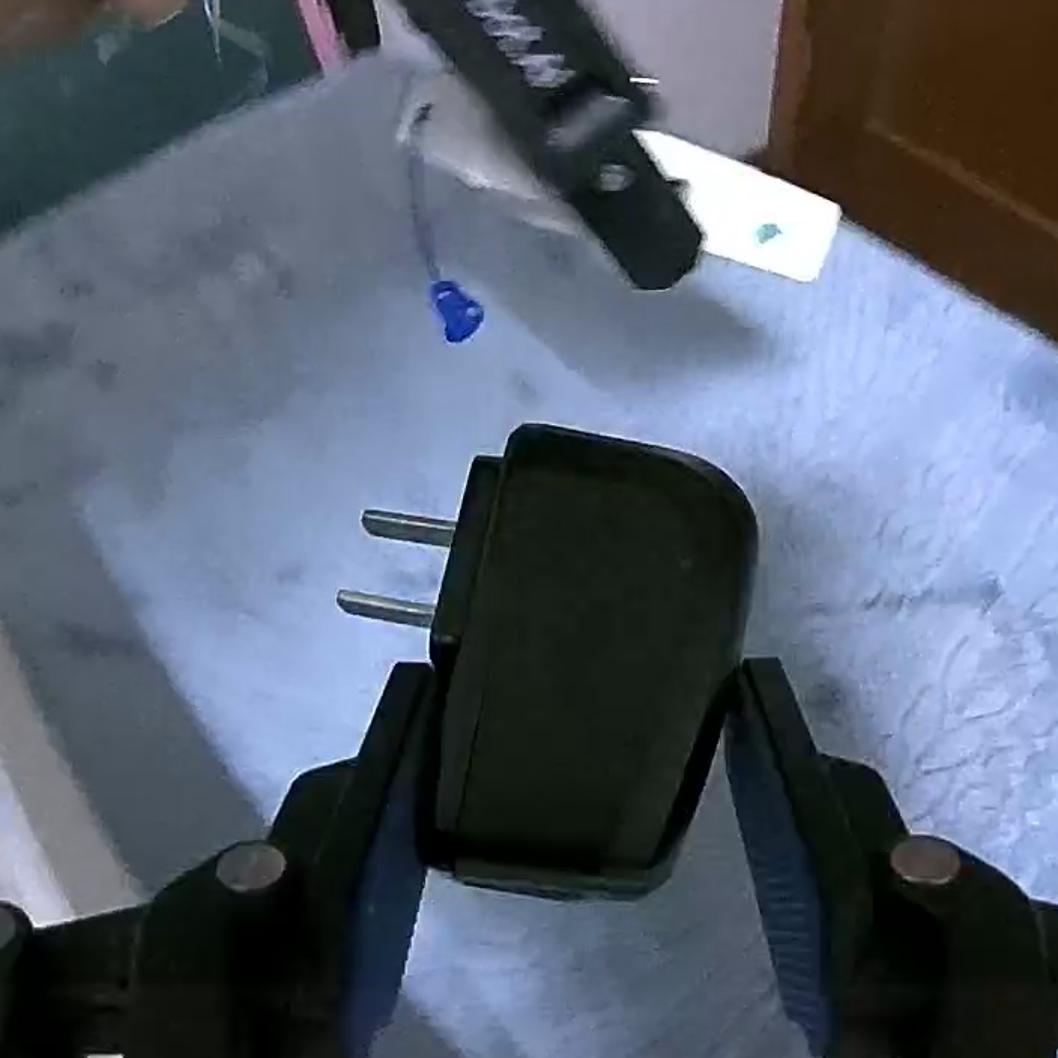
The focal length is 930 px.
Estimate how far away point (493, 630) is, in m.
0.10
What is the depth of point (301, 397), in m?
0.33
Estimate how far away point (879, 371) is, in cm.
33.3
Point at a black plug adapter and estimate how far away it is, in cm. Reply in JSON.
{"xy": [595, 582], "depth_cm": 10.8}
